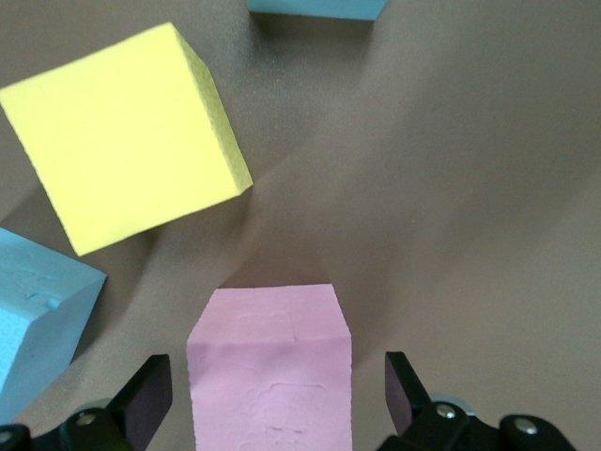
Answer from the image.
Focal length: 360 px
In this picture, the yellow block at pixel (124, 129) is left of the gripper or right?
Left, that's it.

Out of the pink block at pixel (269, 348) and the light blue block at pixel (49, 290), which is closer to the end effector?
the pink block

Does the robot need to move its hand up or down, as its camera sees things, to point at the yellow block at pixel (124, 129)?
Go up to aim at the yellow block at pixel (124, 129).

